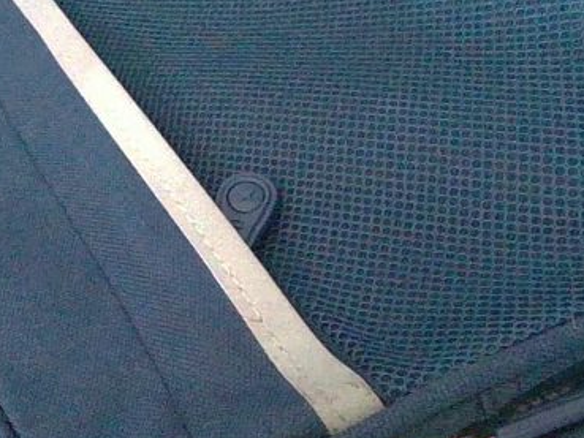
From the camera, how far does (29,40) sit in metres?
0.144

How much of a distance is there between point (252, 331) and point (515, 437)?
0.047 m

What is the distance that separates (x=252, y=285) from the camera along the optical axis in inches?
4.41

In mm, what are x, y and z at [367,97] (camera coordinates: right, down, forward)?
(15, -24, 125)

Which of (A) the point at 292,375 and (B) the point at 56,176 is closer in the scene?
(A) the point at 292,375

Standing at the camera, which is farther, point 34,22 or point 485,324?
point 34,22

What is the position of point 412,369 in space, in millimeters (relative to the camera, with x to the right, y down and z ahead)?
(20, 26, 106)

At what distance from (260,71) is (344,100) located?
0.066ft

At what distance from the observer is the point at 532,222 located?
0.111 m

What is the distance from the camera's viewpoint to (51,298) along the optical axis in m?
0.126

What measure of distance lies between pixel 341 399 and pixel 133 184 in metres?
0.059

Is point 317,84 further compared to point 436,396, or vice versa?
point 317,84

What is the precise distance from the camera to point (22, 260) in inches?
5.15

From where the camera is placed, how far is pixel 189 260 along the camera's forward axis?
0.116 meters

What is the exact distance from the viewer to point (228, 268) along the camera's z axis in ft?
0.373

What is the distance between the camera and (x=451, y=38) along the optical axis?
4.94 inches

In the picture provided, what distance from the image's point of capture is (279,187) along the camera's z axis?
0.404 ft

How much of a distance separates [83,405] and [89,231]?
0.118 ft

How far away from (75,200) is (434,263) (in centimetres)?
7.5

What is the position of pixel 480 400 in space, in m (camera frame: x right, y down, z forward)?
(0.031, 0.030, 0.101)

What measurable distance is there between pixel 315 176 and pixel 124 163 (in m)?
0.039
